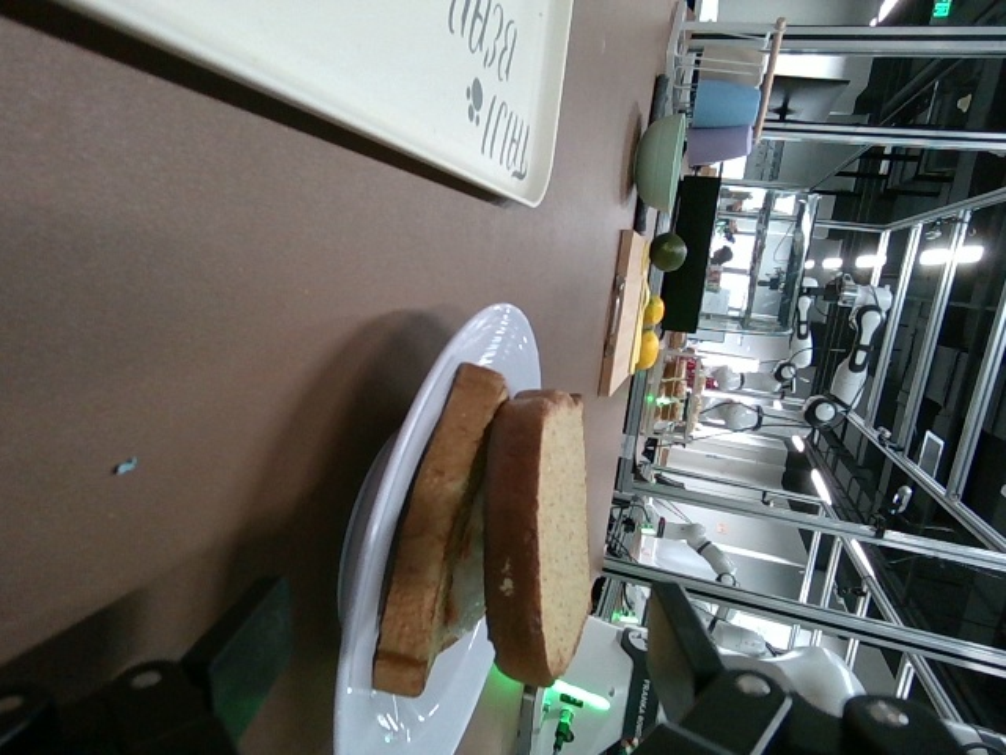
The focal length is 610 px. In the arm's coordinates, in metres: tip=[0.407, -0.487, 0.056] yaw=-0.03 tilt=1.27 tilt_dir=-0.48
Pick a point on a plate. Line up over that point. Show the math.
Plate: pixel (374, 722)
Where the gripper would land: (365, 586)
Gap right in the picture ≈ -0.002 m
Gap up in the picture ≈ -0.066 m
Picture right, in the arm's axes = (cos(yaw), sin(yaw)) = (cos(-0.03), sin(-0.03)) = (1.000, -0.030)
Picture up, in the arm's axes = (-sin(yaw), cos(yaw)) = (0.030, 1.000)
Move = gap right · picture right + gap up · picture up = -0.002 · (1.000, -0.030) + (-0.066) · (0.030, 1.000) = (-0.004, -0.066) m
Goal = tip + move = (0.407, -0.487) + (-0.004, -0.066) = (0.403, -0.553) m
Distance to move = √((-0.004)² + (-0.066)²) = 0.066 m
Lined up already (within 0.02 m)? 0.066 ≥ 0.02, so no
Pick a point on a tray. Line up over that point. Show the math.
Tray: pixel (451, 82)
Where the gripper would land: (365, 586)
Gap right in the picture ≈ 0.152 m
Gap up in the picture ≈ 0.121 m
Picture right, in the arm's axes = (cos(yaw), sin(yaw)) = (cos(-0.03), sin(-0.03)) = (1.000, -0.030)
Picture up, in the arm's axes = (-sin(yaw), cos(yaw)) = (0.030, 1.000)
Move = gap right · picture right + gap up · picture up = 0.152 · (1.000, -0.030) + 0.121 · (0.030, 1.000) = (0.156, 0.116) m
Goal = tip + move = (0.407, -0.487) + (0.156, 0.116) = (0.563, -0.371) m
Distance to move = √(0.156² + 0.116²) = 0.194 m
Lined up already (within 0.02 m)? 0.194 ≥ 0.02, so no
